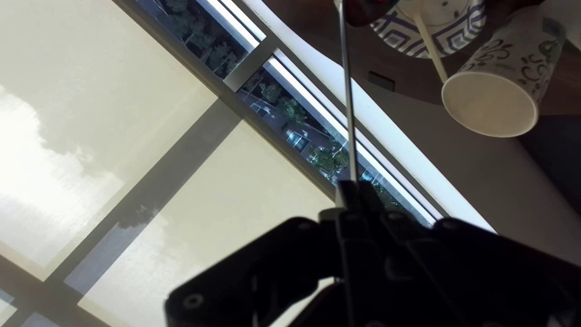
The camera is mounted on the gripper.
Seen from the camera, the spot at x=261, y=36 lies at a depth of 102 cm.
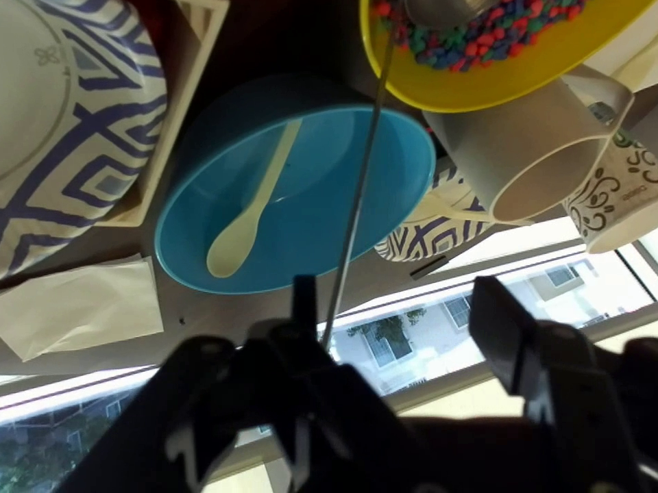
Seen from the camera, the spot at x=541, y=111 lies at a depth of 29 cm.
